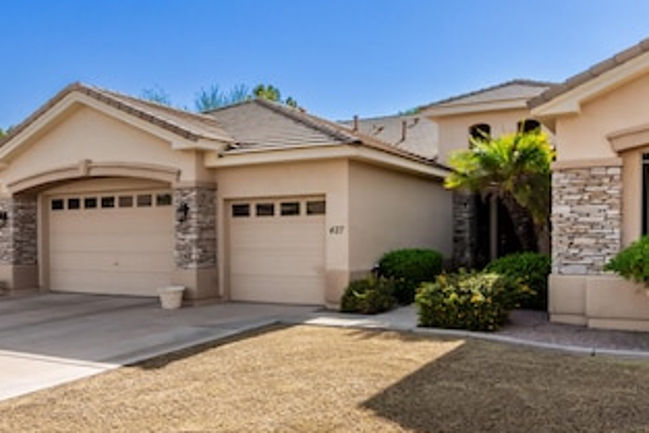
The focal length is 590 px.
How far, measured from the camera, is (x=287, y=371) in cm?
777

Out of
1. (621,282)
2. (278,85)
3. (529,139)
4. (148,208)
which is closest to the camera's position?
(621,282)

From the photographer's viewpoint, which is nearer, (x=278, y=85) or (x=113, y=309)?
(x=113, y=309)

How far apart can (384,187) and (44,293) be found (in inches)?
421

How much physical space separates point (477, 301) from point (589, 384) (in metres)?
3.38

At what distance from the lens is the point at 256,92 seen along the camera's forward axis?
1996 inches

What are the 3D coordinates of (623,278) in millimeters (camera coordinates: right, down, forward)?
(5150, 1088, 10235)

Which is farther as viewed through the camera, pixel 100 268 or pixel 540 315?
pixel 100 268

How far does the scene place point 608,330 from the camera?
10.2 m

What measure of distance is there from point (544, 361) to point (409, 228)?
820 centimetres

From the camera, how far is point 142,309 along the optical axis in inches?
545

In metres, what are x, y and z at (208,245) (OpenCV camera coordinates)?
(-2.92, 0.74, 14.68)

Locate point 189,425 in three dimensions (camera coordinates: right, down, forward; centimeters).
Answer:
(-134, 208, 576)

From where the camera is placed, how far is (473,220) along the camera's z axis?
60.8ft

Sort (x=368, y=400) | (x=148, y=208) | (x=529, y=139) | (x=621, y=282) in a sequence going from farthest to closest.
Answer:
1. (x=148, y=208)
2. (x=529, y=139)
3. (x=621, y=282)
4. (x=368, y=400)

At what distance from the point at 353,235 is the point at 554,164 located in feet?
15.0

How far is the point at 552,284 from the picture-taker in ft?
36.2

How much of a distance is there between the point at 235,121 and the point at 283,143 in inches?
140

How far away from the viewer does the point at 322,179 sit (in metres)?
13.8

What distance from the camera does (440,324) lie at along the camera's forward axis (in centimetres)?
1048

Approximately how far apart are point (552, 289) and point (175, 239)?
29.5 feet

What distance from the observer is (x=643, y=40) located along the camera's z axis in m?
10.1

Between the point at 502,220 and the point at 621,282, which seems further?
the point at 502,220
